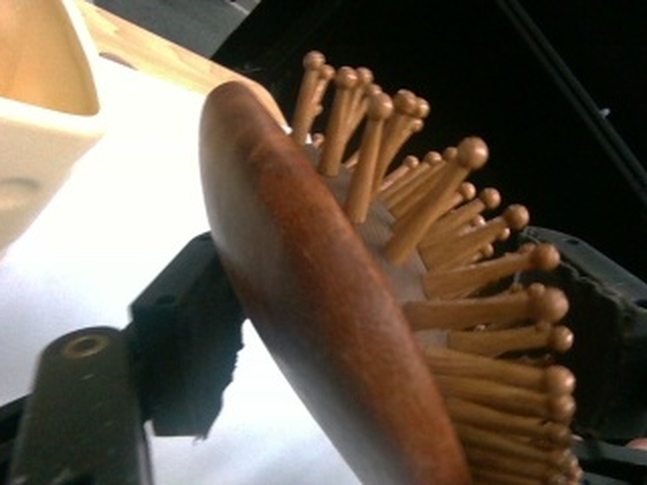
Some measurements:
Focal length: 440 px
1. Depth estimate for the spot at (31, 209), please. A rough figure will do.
15 cm or so.
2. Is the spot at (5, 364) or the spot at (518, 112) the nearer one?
The spot at (5, 364) is closest.
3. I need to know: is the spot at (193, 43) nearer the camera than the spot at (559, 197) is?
No
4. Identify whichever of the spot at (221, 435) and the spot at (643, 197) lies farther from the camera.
The spot at (643, 197) lies farther out.
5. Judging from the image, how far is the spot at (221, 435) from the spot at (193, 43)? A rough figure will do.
My estimate is 184 cm.
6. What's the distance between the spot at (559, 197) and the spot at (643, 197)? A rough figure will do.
About 16 cm.
